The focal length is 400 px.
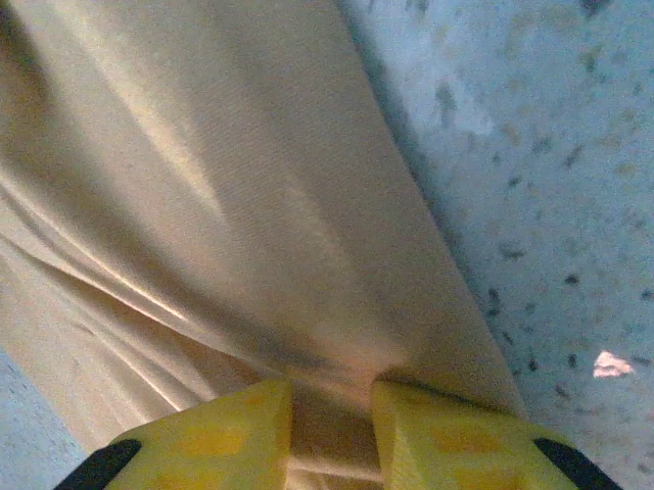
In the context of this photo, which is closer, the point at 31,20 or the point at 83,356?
the point at 31,20

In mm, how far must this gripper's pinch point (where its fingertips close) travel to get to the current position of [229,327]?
32

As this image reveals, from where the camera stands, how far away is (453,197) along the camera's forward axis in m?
0.065

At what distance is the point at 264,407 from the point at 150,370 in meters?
0.073

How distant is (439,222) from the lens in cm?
6.8

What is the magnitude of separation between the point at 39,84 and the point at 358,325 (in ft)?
0.317

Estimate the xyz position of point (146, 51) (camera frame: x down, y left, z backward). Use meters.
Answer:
(-0.038, 0.035, -0.077)

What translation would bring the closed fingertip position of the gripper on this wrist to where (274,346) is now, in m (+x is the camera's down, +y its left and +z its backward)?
(-0.011, 0.014, -0.004)

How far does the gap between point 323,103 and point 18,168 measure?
0.099 meters

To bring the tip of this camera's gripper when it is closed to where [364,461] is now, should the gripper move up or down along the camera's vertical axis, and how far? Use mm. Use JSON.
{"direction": "down", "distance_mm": 18}

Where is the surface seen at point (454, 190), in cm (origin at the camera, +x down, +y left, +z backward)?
(-1.0, -2.0, -6.5)

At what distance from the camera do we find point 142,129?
0.086 meters

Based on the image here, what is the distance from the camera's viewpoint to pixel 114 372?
146mm

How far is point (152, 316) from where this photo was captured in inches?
4.59

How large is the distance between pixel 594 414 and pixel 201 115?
0.092m

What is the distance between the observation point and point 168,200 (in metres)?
0.092

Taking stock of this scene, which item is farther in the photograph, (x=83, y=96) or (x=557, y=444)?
(x=83, y=96)

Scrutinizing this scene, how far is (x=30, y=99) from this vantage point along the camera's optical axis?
10.2cm

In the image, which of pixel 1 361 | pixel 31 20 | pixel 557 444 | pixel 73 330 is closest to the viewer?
pixel 557 444

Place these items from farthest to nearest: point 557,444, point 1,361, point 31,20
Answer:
1. point 1,361
2. point 31,20
3. point 557,444

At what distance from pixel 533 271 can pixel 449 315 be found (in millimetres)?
17

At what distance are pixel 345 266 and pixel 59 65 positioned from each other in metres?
0.081

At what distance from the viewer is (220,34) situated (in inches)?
2.70

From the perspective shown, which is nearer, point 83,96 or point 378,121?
point 378,121

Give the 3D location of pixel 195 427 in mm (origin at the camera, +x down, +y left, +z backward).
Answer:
(31, 23, -70)

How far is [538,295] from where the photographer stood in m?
0.066

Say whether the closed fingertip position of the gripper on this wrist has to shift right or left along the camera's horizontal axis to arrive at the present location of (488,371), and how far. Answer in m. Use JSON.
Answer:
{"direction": "right", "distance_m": 0.028}
